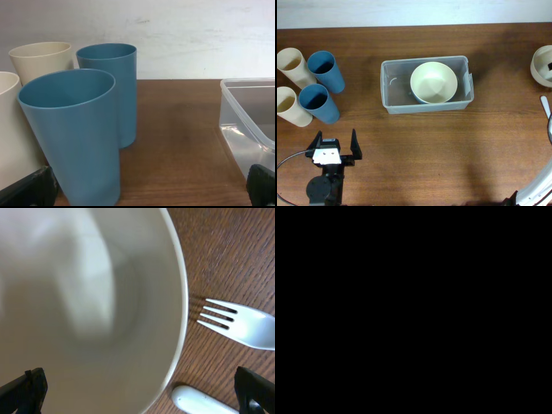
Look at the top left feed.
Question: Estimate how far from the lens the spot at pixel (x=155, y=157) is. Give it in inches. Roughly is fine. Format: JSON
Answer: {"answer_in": 13}

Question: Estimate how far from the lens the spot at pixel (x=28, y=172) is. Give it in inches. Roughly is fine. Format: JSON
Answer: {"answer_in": 10}

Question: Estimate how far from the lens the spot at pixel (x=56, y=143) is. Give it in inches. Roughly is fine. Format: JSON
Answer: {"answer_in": 7}

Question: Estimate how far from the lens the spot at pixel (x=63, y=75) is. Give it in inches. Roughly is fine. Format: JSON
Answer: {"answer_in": 9}

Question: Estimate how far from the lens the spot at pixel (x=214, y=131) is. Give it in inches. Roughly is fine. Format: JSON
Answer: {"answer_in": 15}

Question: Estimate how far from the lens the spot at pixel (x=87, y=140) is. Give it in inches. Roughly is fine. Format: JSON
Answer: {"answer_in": 7}

